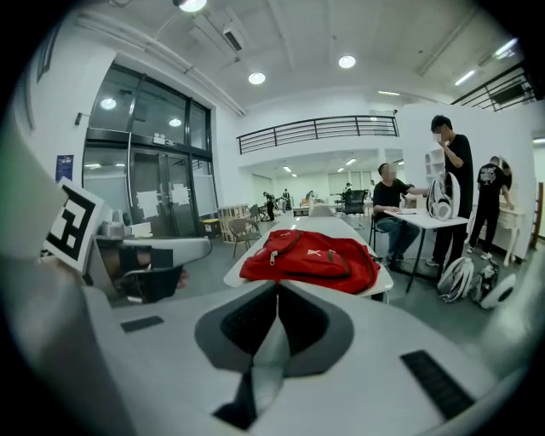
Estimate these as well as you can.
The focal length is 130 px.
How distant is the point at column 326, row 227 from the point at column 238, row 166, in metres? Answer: 4.739 metres.
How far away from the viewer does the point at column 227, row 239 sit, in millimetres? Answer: 3062 millimetres.
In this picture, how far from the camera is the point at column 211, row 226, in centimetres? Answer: 341.3 centimetres.
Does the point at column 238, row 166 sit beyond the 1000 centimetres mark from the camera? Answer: No.
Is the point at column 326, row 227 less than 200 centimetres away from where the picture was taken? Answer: Yes.
